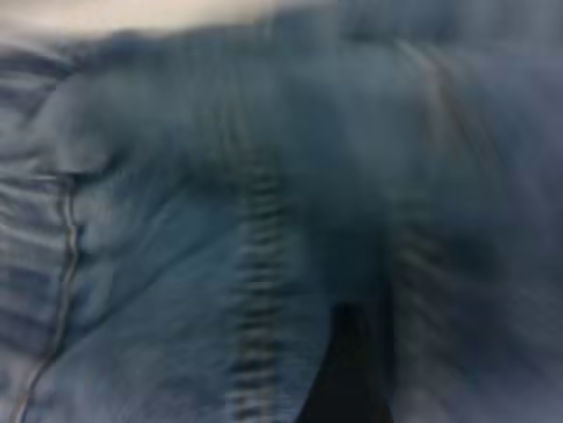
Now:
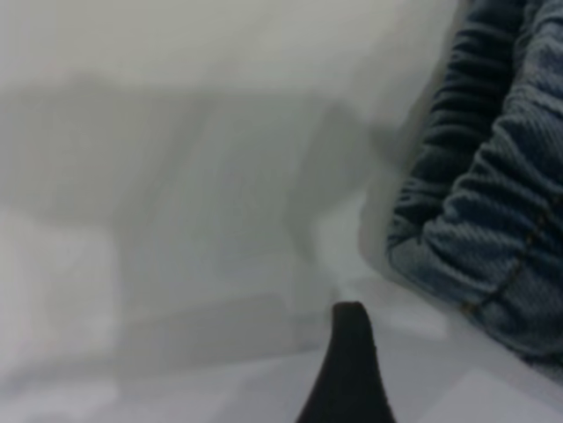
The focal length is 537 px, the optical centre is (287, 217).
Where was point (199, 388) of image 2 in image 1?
out of view
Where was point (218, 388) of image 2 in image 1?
out of view
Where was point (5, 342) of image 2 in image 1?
out of view
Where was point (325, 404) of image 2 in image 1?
on the gripper
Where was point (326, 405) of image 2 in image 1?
on the gripper
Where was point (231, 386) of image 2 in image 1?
out of view
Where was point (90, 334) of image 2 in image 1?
out of view
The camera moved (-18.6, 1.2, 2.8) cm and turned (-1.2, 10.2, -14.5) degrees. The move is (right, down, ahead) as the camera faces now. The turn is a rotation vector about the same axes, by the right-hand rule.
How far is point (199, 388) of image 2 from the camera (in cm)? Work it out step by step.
In image 1: out of view, so can't triangulate
Depth by eye ≈ 16.0 cm
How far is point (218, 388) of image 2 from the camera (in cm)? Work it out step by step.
In image 1: out of view, so can't triangulate
Depth by eye ≈ 16.1 cm
